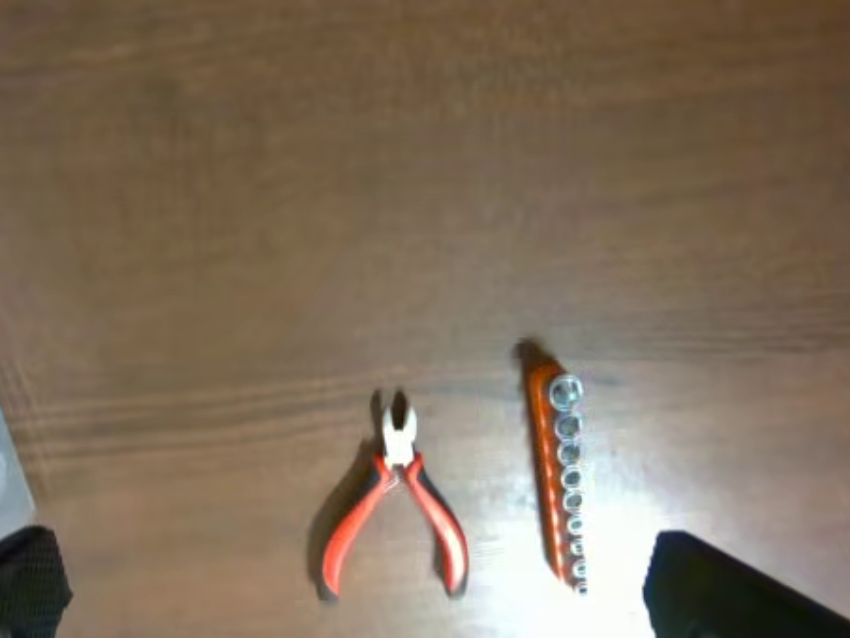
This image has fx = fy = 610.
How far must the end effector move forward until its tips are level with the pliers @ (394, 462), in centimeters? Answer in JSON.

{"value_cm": 17.4}

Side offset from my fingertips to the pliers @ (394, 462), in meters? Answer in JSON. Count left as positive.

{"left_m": -0.021}

